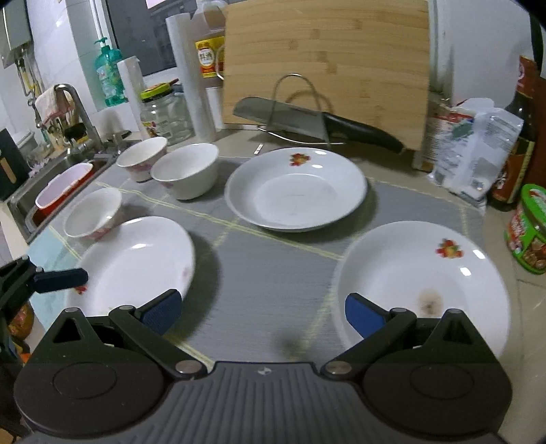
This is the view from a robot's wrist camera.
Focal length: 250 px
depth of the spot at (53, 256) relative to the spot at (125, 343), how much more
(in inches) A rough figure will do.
10 in
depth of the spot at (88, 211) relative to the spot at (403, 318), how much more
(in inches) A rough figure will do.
10 in
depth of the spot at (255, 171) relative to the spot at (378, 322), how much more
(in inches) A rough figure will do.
11 in
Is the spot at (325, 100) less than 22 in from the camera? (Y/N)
Y
